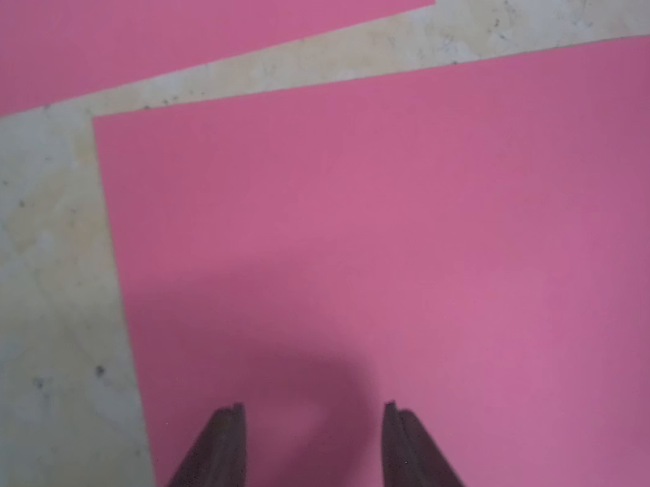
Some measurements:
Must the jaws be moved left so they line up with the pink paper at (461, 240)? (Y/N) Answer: N
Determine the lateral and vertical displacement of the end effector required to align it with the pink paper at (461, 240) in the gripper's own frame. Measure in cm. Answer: right 4.4 centimetres, then up 2.6 centimetres
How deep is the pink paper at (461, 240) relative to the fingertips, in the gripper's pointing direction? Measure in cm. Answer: 2.9 centimetres
